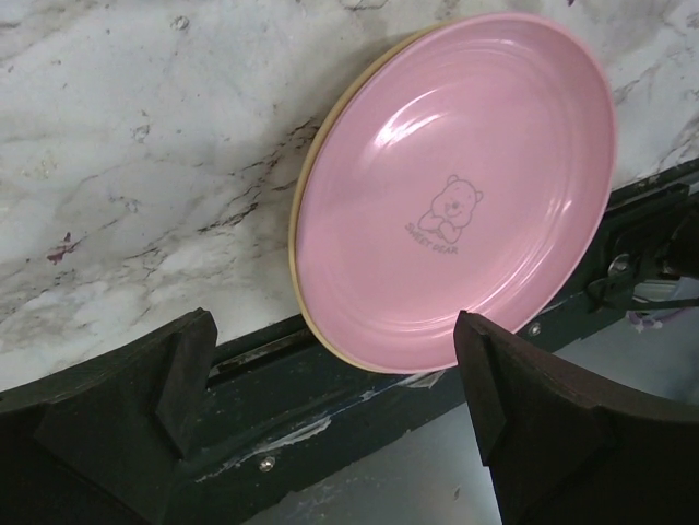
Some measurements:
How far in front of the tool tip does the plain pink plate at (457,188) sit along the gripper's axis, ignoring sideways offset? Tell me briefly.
Still 10.9 centimeters.
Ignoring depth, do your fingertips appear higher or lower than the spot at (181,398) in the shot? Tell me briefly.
The fingertips are higher in the shot.
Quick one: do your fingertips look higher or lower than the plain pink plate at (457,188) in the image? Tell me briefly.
In the image, the fingertips appear lower than the plain pink plate at (457,188).
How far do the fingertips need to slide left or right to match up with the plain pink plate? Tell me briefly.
For the plain pink plate: 6.6 centimeters to the right.
